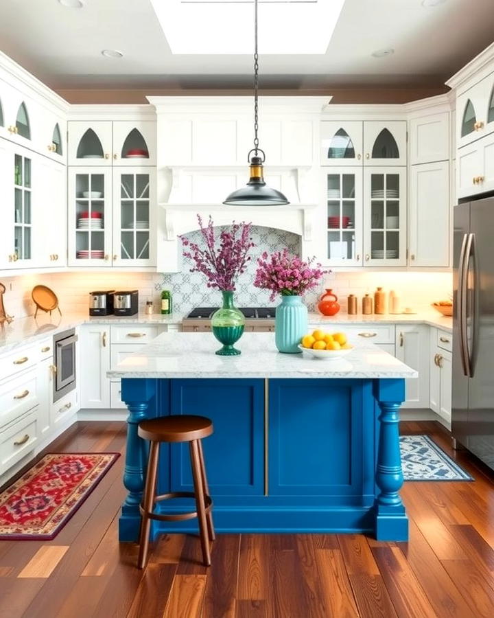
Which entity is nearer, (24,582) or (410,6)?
(24,582)

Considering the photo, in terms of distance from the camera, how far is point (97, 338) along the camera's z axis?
213 inches

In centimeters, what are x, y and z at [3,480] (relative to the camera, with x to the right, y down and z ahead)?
(-153, 108, 397)

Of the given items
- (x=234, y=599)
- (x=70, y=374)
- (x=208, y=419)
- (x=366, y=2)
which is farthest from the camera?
(x=70, y=374)

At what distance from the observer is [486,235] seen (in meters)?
3.92

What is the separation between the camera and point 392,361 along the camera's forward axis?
3.14 metres

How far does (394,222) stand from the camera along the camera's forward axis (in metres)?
5.60

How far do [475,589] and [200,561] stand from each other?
120 cm

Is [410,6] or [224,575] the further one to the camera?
[410,6]

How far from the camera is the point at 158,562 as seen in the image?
2.89 meters

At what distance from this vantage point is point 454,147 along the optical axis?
206 inches

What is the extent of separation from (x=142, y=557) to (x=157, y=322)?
8.88ft

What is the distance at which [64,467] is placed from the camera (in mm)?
4227

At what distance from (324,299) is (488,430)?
2.20m

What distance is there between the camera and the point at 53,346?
186 inches

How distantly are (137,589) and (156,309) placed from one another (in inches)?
139

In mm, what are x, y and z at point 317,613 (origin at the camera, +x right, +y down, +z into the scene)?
(273, 1181, 2443)

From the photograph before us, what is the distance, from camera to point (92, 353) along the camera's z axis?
17.7ft

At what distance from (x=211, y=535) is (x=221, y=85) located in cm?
408

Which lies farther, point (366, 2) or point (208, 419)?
point (366, 2)

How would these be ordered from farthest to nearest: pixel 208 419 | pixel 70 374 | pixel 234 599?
1. pixel 70 374
2. pixel 208 419
3. pixel 234 599

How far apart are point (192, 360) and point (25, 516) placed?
1.30 metres

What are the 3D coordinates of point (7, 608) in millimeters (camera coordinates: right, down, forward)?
(-945, 1183, 2488)
